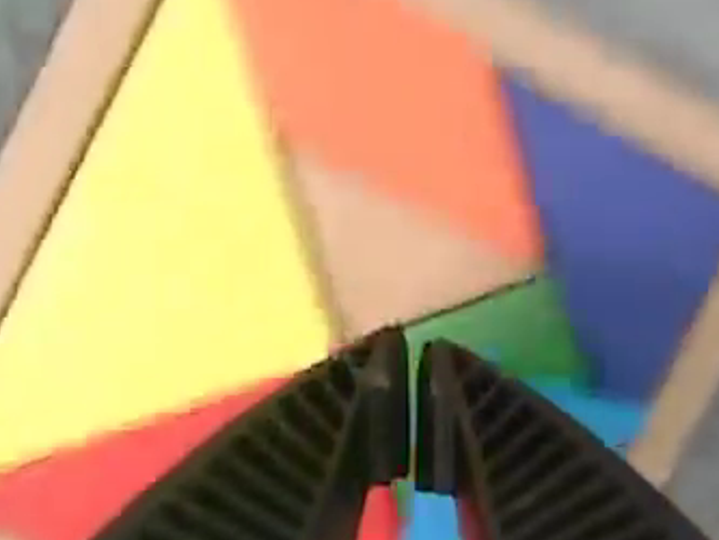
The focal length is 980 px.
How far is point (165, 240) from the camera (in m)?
0.165
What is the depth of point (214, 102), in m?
0.164
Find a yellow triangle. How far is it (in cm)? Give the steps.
Position in the image: (167, 297)
Edges: (60, 207), (331, 341)
Size in the image = √((331 − 60)² + (341 − 207)²) = 302 px
Real size ≈ 5.0 cm
Depth = focal length × real size / size in the image = 980 × 5.0 / 302 = 16.2 cm
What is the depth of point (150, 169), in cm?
16.5
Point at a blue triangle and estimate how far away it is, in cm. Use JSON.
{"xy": [642, 236], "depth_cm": 17.5}
